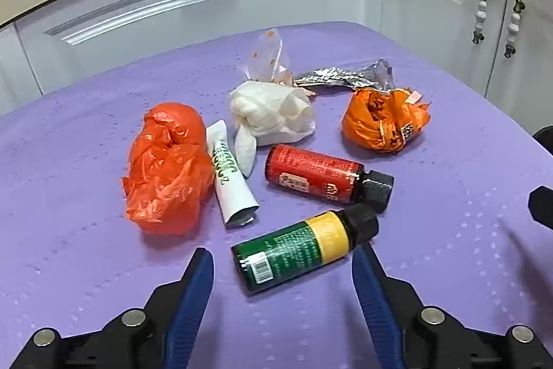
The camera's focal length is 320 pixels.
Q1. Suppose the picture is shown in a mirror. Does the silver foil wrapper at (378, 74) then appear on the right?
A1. No

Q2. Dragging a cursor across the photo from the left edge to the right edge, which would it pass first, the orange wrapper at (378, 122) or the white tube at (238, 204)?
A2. The white tube

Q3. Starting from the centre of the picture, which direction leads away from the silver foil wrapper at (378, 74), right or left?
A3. Left

